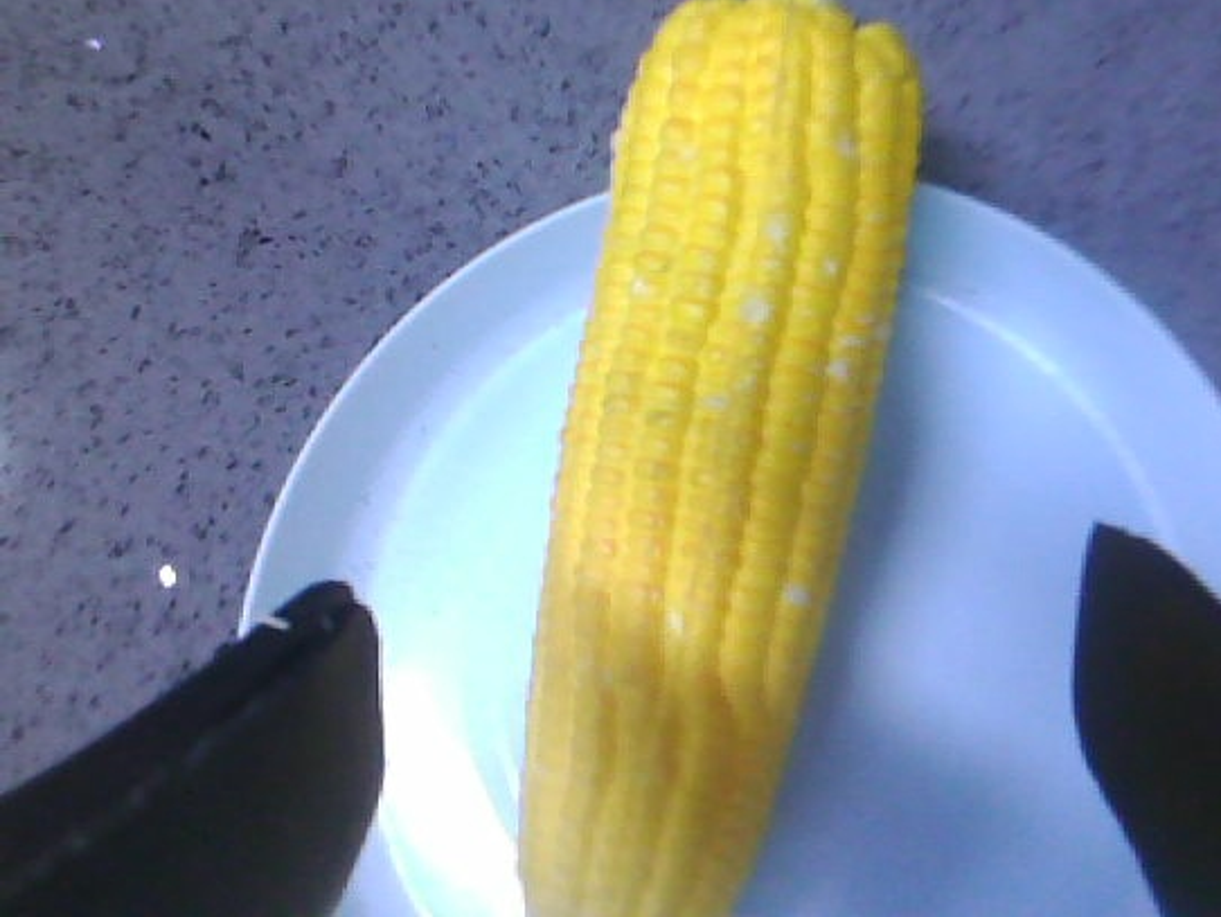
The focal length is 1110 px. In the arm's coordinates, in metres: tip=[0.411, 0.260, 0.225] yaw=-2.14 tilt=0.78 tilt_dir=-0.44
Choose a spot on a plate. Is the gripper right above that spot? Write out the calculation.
Plate: pixel (1044, 411)
Going straight down, the gripper lands at: (793, 710)
Offset right in the image ≈ 0.047 m
Offset up in the image ≈ 0.054 m
Image right, in the arm's axes = (cos(yaw), sin(yaw)) = (cos(-2.14), sin(-2.14)) = (-0.539, -0.842)
Image up, in the arm's axes = (-sin(yaw), cos(yaw)) = (0.842, -0.539)
Move = offset right × image right + offset up × image up = 0.047 × (-0.539, -0.842) + 0.054 × (0.842, -0.539) = (0.020, -0.069) m
New position = tip + move = (0.411, 0.260) + (0.020, -0.069) = (0.431, 0.191) m
Length of the move = √(0.020² + (-0.069)²) = 0.072 m
Lined up (within 0.02 m)? 0.072 ≥ 0.02, so no
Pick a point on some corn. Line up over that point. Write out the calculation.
Corn: pixel (762, 172)
Going straight down, the gripper lands at: (793, 710)
Offset right in the image ≈ 0.001 m
Offset up in the image ≈ 0.074 m
Image right, in the arm's axes = (cos(yaw), sin(yaw)) = (cos(-2.14), sin(-2.14)) = (-0.539, -0.842)
Image up, in the arm's axes = (-sin(yaw), cos(yaw)) = (0.842, -0.539)
Move = offset right × image right + offset up × image up = 0.001 × (-0.539, -0.842) + 0.074 × (0.842, -0.539) = (0.062, -0.041) m
New position = tip + move = (0.411, 0.260) + (0.062, -0.041) = (0.473, 0.219) m
Length of the move = √(0.062² + (-0.041)²) = 0.074 m
Lined up already (within 0.02 m)? 0.074 ≥ 0.02, so no
